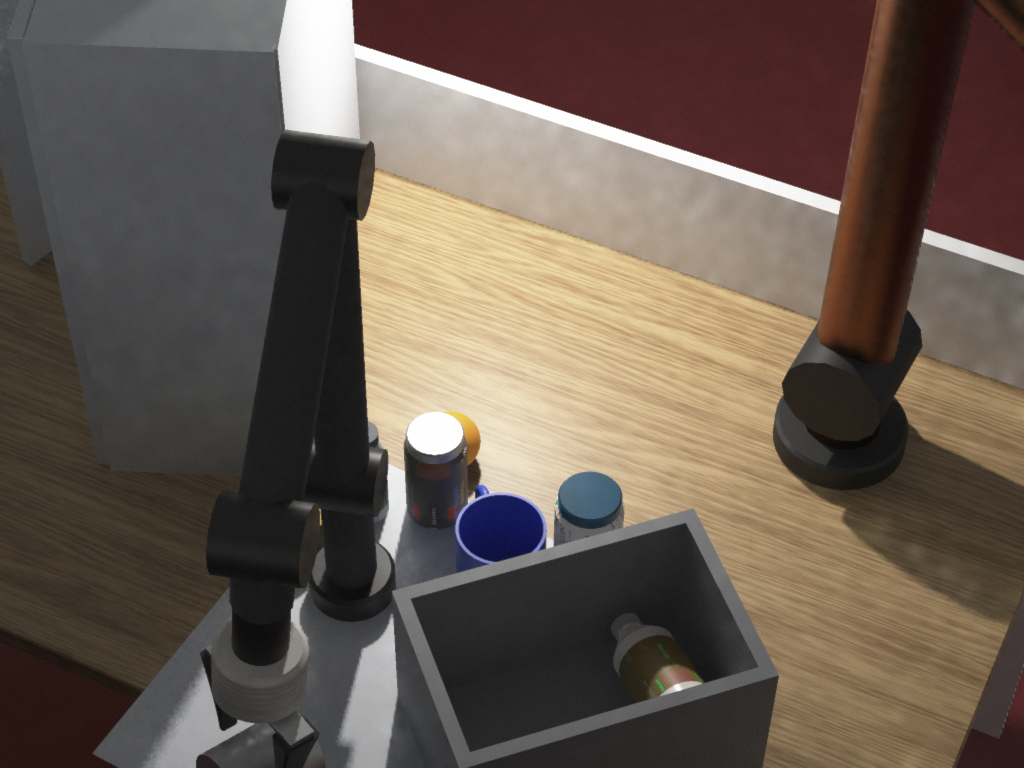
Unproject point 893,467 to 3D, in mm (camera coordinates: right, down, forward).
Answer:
(405, 89, 2295)

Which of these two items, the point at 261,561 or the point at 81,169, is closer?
the point at 261,561

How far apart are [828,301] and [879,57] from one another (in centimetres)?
32.1

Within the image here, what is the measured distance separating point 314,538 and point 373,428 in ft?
1.720

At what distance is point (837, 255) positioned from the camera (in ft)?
6.906

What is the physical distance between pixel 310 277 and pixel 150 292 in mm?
419

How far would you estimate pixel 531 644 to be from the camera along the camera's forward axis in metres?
2.108

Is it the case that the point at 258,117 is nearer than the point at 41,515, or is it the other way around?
the point at 258,117

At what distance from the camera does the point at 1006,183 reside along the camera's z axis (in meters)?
3.559

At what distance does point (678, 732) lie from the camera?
6.384 ft

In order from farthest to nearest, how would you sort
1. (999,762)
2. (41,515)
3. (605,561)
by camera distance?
(999,762), (41,515), (605,561)

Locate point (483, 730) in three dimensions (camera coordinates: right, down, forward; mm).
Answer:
(-27, 334, 2086)

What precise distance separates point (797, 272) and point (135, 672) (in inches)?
33.56

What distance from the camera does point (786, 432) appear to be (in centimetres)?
229.9

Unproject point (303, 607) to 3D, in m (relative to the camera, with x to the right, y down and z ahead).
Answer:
(-0.210, 0.226, 2.184)

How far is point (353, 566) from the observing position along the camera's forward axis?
213.0 cm

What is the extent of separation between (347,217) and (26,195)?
0.785m

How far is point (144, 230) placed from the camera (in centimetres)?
202.8

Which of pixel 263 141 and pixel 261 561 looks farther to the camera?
pixel 263 141

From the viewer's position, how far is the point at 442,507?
2218 mm

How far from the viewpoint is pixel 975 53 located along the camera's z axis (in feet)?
12.390

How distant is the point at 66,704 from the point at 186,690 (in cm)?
81.7

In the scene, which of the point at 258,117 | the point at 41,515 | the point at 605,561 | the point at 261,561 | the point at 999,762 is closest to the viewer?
the point at 261,561
